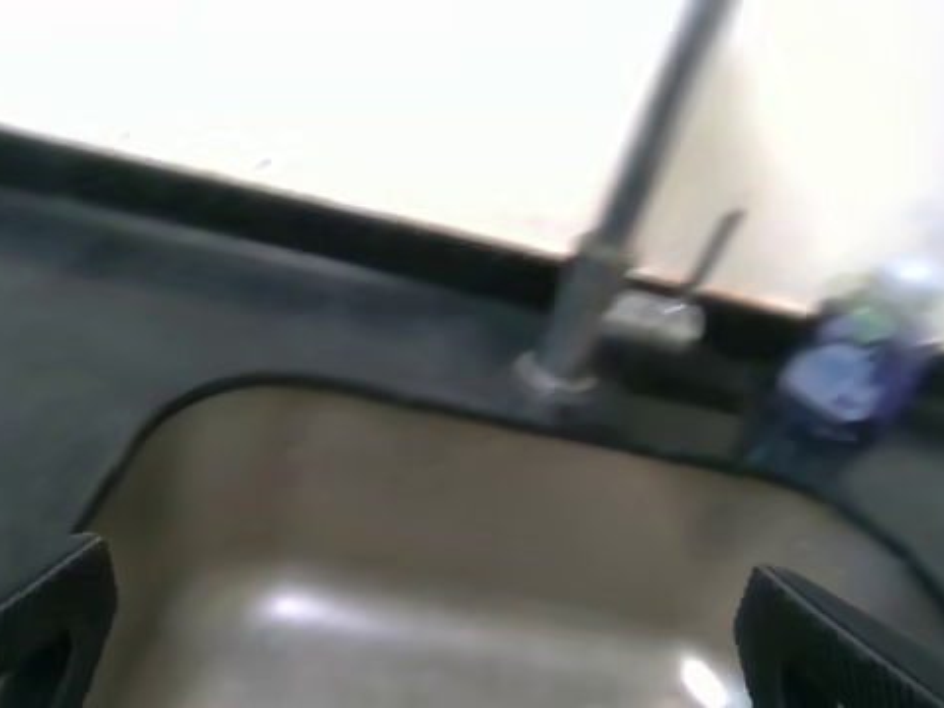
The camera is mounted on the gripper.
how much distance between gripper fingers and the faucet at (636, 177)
31.0 centimetres

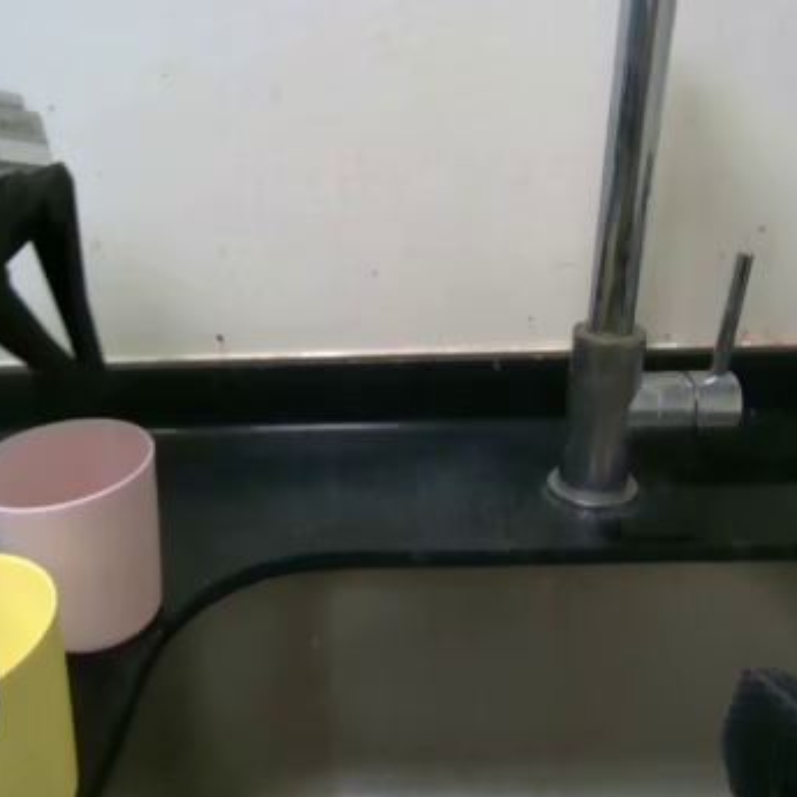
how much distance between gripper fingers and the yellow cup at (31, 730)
16.6 centimetres

